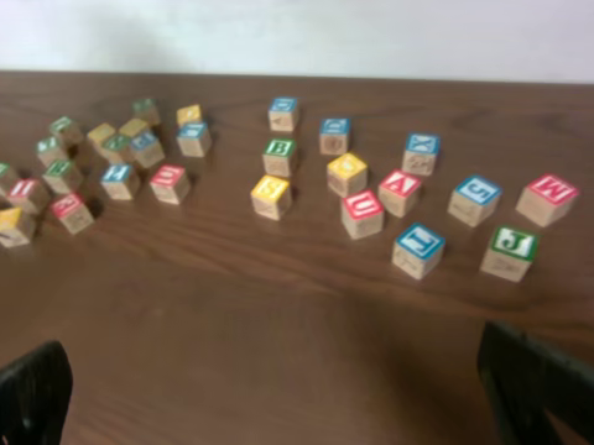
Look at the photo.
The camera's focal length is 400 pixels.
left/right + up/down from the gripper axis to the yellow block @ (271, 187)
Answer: 0.7 cm right; 6.8 cm down.
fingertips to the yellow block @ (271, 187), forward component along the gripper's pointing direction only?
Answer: Approximately 31.4 cm.
